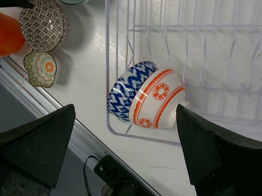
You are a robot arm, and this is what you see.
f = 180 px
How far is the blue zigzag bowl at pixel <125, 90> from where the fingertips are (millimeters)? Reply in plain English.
Distance from the fingertips to the blue zigzag bowl at pixel <125, 90>: 115 mm.
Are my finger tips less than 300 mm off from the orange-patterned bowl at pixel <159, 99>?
yes
